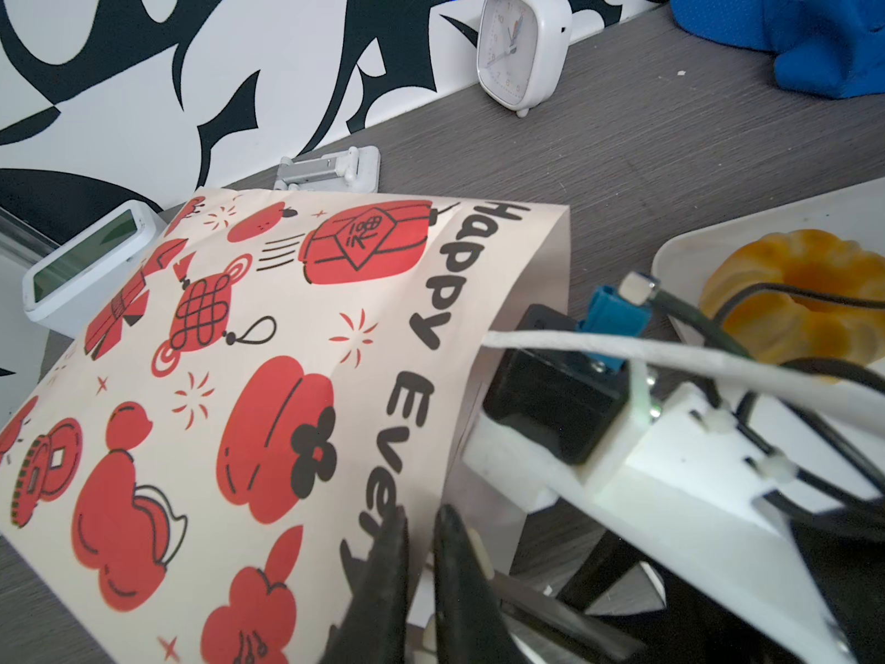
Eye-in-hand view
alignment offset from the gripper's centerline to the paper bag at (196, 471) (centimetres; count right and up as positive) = (-8.6, -2.9)
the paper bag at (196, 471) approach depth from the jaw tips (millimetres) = 45
